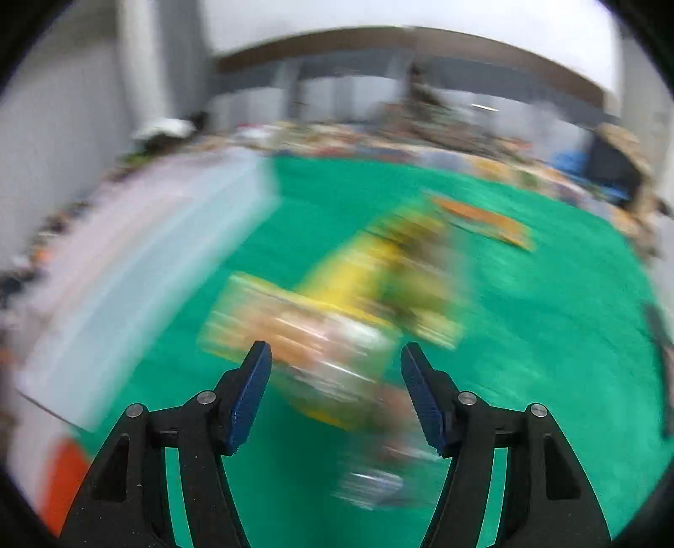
> Which is at a greater distance from the camera, the spot at pixel (442, 101) or the box wall near (139, 270)?
That's the spot at pixel (442, 101).
> If I drew a straight line from the spot at pixel (173, 374) to the spot at pixel (316, 132), how long would it be in millimeters?
I'd say 1089 mm.
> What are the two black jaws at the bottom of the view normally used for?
Gripping and picking up objects
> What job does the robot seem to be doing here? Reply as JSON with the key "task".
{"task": "picking up packets from a green surface"}
> what depth is the spot at pixel (199, 406) at
(in millimeters)
I'd estimate 68 mm.
> how far is it the box wall near (139, 270) to the spot at pixel (439, 206)
(in millimeters)
It's about 440 mm.
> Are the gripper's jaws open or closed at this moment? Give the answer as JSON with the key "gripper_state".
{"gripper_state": "open"}
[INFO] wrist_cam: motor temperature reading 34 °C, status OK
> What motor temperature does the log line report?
34 °C
